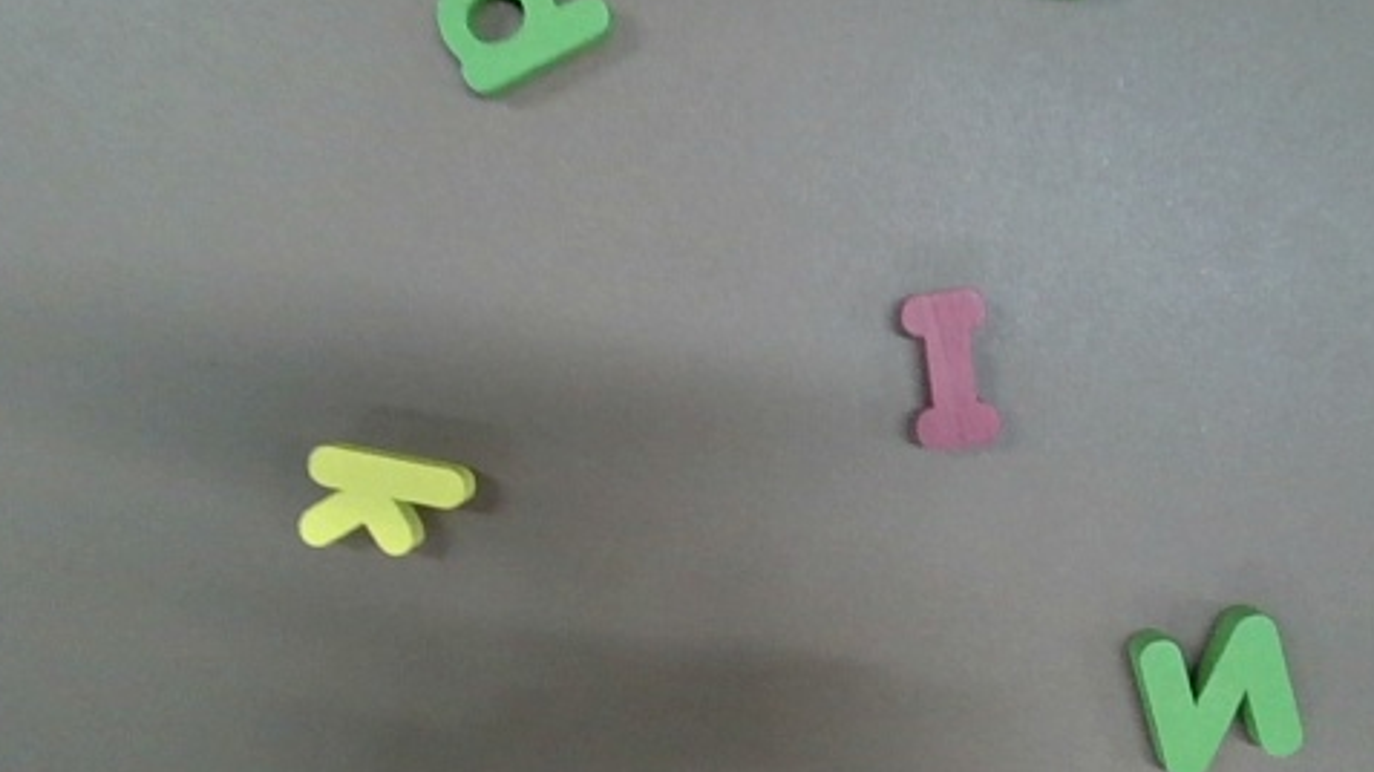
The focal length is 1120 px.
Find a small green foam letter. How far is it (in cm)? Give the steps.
Pixel: (1242, 678)
Opposite edges: (1147, 711), (1289, 674)
Size in the image = √((1289 - 1147)² + (711 - 674)²) = 147 px
True size ≈ 3.0 cm
Depth = focal length × true size / size in the image = 1120 × 3.0 / 147 = 22.9 cm
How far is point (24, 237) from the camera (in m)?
0.24
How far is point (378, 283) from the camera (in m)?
0.24
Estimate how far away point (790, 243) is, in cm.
23.4
